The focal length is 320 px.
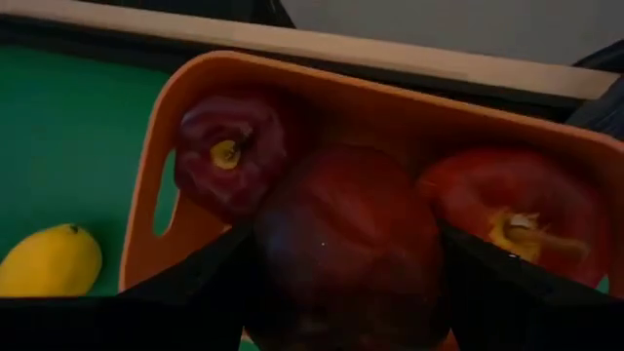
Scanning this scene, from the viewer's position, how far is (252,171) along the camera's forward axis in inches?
5.31

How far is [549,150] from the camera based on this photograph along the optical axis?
0.12 meters

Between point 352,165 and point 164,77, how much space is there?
18.6 centimetres

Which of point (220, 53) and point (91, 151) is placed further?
point (91, 151)

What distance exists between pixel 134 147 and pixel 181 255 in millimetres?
102

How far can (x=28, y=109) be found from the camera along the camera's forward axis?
0.25 metres

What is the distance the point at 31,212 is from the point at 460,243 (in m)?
0.32

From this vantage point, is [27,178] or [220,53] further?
[27,178]

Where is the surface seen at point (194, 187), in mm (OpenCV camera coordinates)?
(-53, 4, 139)

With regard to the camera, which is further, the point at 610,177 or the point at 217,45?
the point at 217,45

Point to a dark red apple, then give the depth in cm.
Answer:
(341, 234), 8.1 cm

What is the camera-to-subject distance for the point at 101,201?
0.24 meters

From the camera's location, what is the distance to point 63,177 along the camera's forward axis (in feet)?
0.80

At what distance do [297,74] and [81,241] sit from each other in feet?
0.68

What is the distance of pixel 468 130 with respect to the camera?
0.417 ft

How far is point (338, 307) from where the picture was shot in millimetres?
79

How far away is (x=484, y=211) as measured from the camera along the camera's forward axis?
0.12 meters

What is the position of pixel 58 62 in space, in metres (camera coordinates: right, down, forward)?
(-0.195, -0.087, 0.240)
